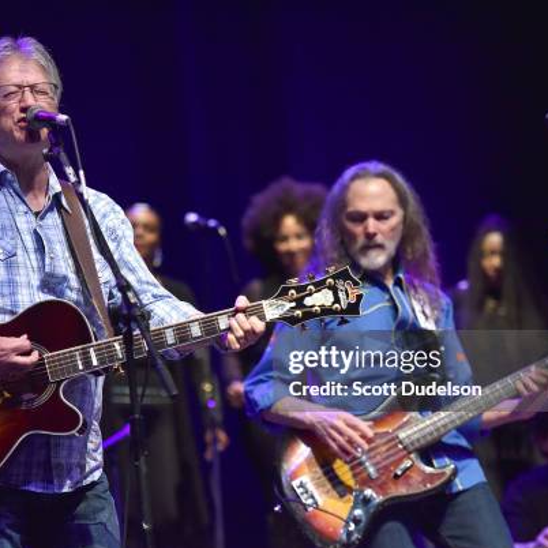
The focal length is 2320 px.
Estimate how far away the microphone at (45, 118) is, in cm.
764.1
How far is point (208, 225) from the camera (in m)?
14.812
